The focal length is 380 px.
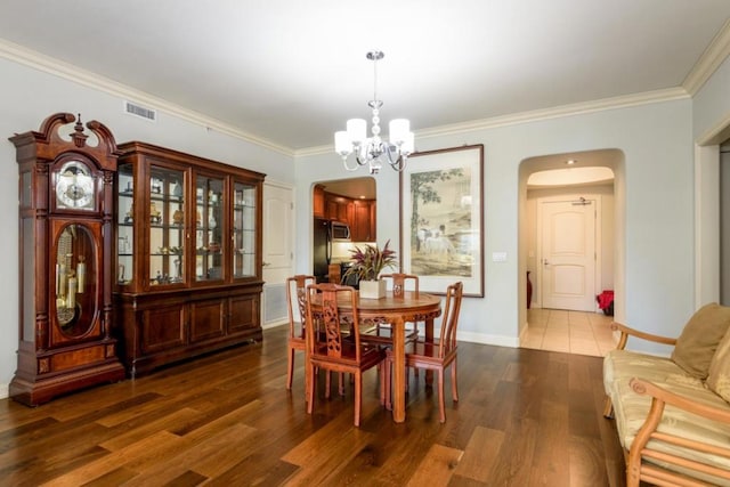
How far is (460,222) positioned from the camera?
15.7 feet

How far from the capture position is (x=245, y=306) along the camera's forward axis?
4.61 m

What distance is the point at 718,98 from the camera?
3.07m

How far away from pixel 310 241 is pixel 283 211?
2.10 feet

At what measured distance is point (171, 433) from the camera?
7.88 ft

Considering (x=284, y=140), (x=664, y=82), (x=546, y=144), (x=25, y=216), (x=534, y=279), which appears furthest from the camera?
(x=534, y=279)

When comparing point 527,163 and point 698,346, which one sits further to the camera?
point 527,163

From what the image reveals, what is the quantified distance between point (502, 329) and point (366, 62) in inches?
132

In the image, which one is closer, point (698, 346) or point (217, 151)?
point (698, 346)

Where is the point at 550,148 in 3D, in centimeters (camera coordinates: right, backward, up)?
(212, -433, 108)

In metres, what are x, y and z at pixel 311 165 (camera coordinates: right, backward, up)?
(-0.84, -5.96, 1.22)

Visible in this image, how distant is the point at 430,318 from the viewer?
314 cm

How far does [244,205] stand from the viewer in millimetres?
4793

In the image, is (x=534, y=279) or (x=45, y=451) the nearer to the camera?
(x=45, y=451)

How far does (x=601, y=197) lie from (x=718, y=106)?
4.27 metres

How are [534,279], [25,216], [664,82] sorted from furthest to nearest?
1. [534,279]
2. [664,82]
3. [25,216]

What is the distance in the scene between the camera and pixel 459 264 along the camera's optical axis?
4.80m

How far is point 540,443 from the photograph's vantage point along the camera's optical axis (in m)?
2.31

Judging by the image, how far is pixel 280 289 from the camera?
5.75 metres

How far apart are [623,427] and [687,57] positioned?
311cm

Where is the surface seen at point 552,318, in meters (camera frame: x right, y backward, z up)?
(3.16, -6.36, -1.27)

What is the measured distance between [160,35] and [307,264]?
12.4ft

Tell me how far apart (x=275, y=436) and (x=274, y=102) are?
3254 mm
